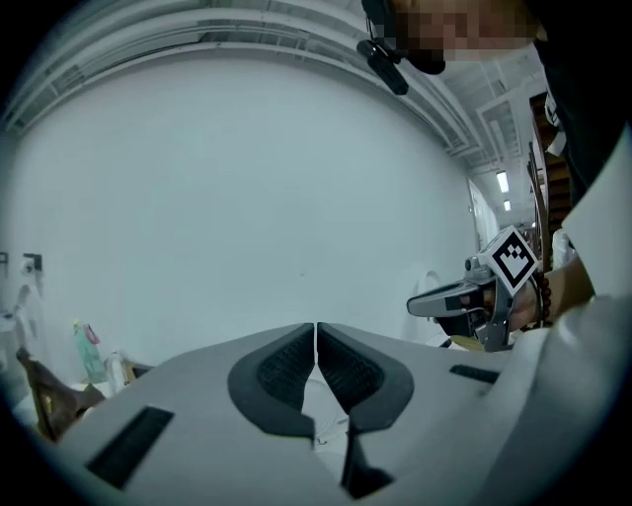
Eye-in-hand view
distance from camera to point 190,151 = 18.4 in
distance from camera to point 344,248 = 28.5 in
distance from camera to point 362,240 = 30.3 in
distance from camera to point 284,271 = 24.2 in
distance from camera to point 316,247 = 26.4 in
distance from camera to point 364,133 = 33.0 in
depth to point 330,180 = 28.1 in
